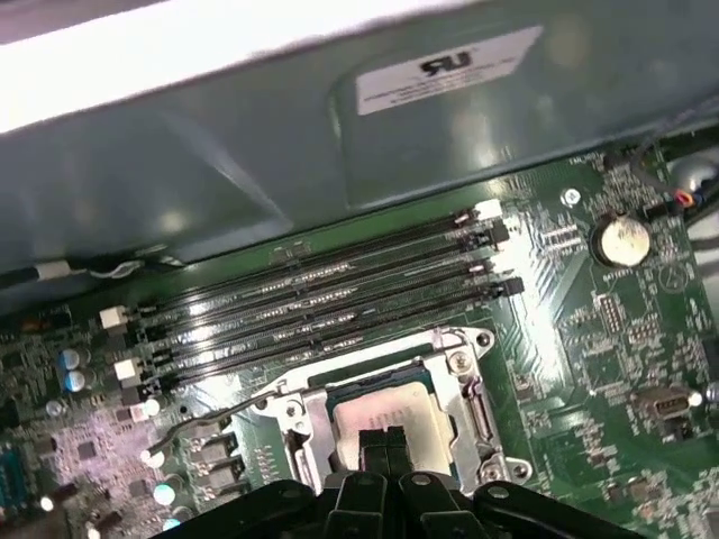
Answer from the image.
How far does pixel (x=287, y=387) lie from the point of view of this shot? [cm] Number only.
18.0
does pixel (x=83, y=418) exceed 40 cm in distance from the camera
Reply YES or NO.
NO
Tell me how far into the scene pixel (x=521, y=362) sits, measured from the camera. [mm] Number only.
183
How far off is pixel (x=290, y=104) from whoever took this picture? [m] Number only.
0.072
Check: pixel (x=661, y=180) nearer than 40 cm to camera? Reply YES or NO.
YES
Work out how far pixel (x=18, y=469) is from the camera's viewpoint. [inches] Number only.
7.1
